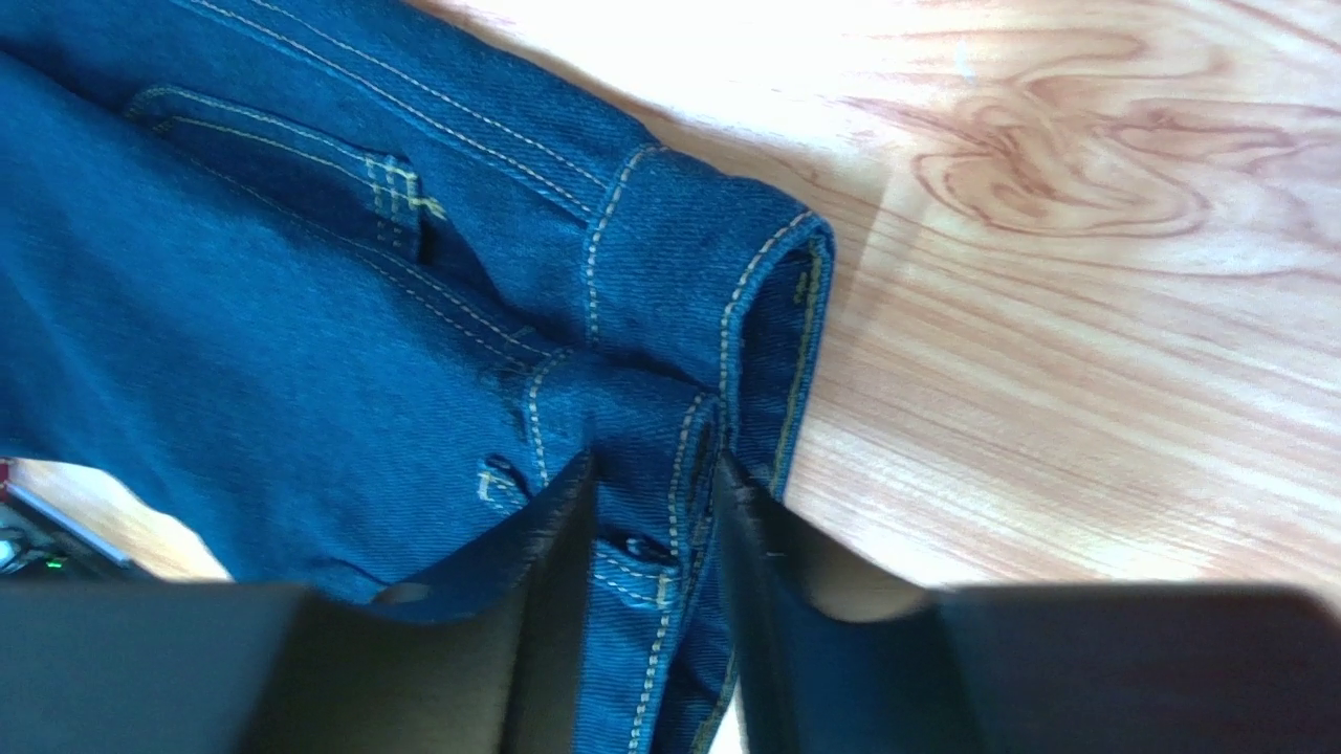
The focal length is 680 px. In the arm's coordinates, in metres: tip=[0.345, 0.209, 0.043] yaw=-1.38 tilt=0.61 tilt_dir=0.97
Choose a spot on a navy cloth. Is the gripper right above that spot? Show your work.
Navy cloth: pixel (379, 281)
Spot straight below the gripper: (659, 452)
Offset right in the image ≈ -0.079 m
Offset up in the image ≈ 0.028 m
Image right, in the arm's axes = (cos(yaw), sin(yaw)) = (cos(-1.38), sin(-1.38)) = (0.190, -0.982)
Image up, in the arm's axes = (-sin(yaw), cos(yaw)) = (0.982, 0.190)
Move = offset right · image right + offset up · image up = -0.079 · (0.190, -0.982) + 0.028 · (0.982, 0.190) = (0.012, 0.083) m
New position = tip + move = (0.345, 0.209) + (0.012, 0.083) = (0.357, 0.292) m
Distance to move = √(0.012² + 0.083²) = 0.084 m
Lined up (within 0.02 m)? 0.084 ≥ 0.02, so no
